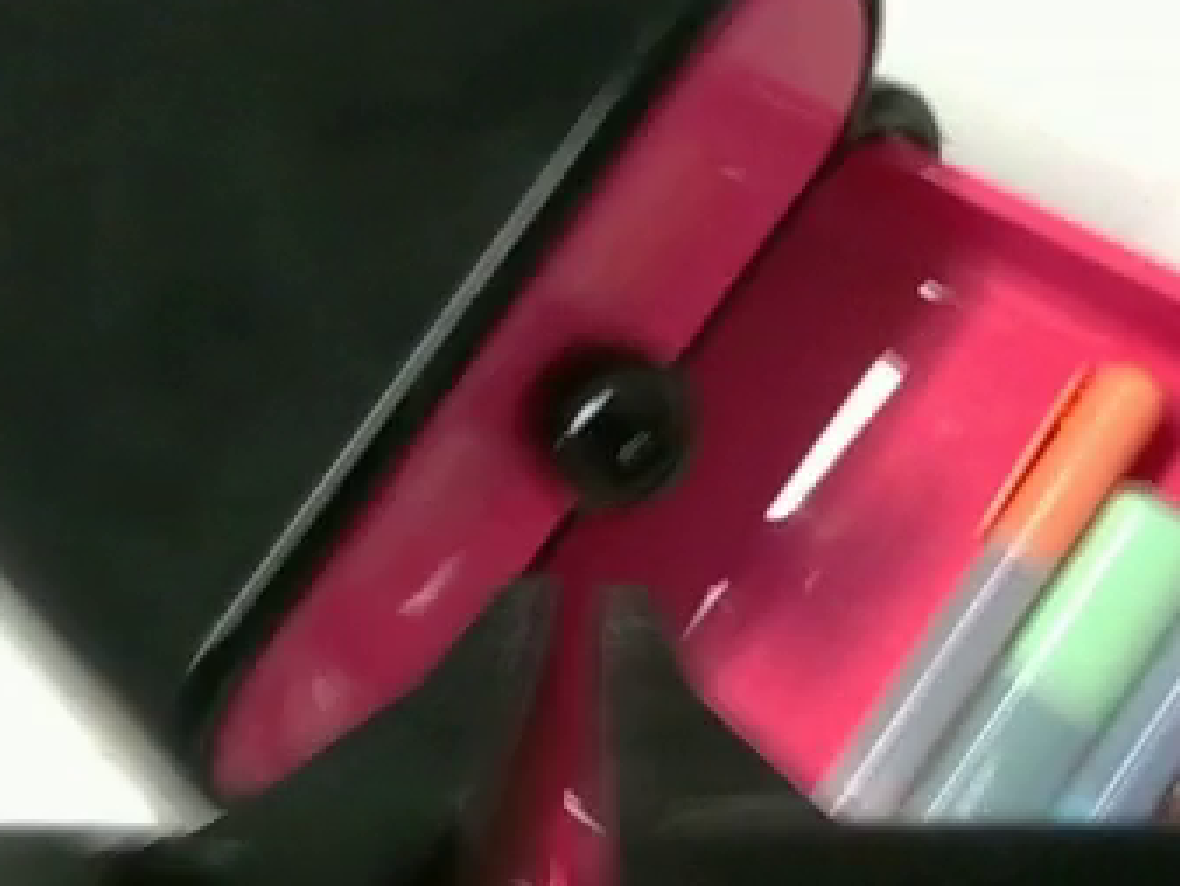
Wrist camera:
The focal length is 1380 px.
**Question:** The marker at column 1104, row 418 or the black round knob at column 614, row 407, which one's closer?
**Answer:** black round knob

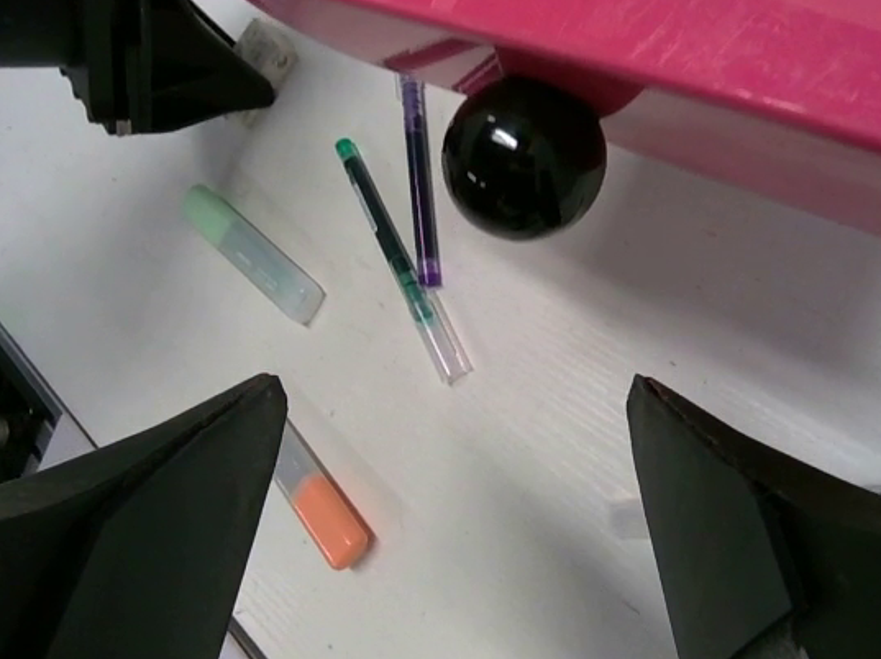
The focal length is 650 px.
**Question:** The black round knob at column 524, row 146 or the marker at column 433, row 325, which one's closer?
**Answer:** black round knob

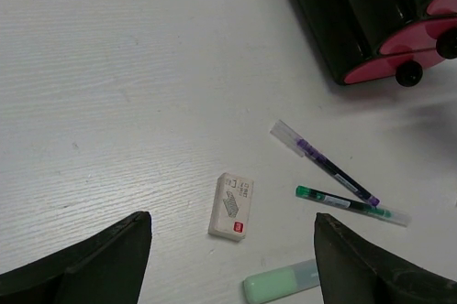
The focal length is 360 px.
**Question:** The black round knob at column 410, row 71 or the green marker at column 265, row 287, which one's closer?
**Answer:** green marker

